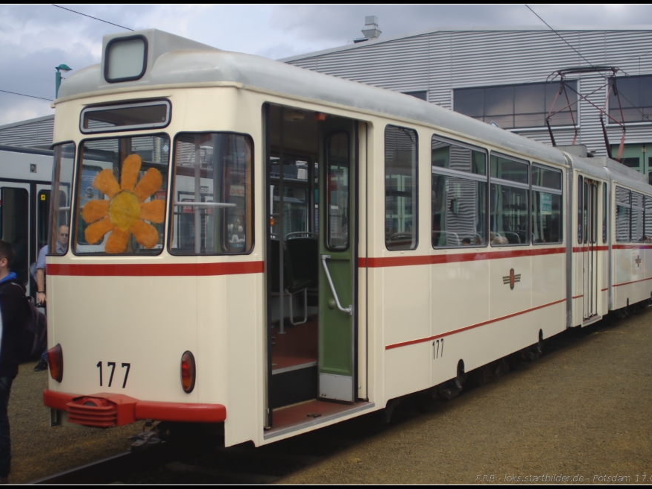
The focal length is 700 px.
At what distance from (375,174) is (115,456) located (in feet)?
9.84

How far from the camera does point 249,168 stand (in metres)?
4.72

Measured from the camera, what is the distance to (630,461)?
214 inches

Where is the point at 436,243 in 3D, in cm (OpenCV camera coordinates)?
(103, -1, 658)

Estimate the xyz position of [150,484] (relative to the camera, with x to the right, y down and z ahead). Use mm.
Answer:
(-1126, 1539, 4508)

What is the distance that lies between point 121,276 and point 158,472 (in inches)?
62.9

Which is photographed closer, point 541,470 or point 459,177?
point 541,470

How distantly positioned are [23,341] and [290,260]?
8.22 ft

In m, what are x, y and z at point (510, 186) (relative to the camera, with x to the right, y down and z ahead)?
(2.17, -0.68, 8.29)

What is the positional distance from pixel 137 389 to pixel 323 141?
8.15 ft

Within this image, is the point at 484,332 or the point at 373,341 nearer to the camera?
the point at 373,341

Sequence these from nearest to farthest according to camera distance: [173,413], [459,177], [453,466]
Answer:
[173,413], [453,466], [459,177]

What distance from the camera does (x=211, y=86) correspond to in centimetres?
460

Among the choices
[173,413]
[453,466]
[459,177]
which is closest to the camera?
[173,413]

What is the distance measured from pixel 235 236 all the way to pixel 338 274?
1380 mm

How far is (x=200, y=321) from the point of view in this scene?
454 centimetres

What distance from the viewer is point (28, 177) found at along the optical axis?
10484mm

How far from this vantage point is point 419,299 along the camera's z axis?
626 centimetres

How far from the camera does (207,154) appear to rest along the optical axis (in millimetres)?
4591

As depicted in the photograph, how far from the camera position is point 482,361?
25.1 feet

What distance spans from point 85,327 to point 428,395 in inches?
148

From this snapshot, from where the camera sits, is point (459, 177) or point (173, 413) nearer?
point (173, 413)

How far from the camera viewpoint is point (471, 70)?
26.9 metres
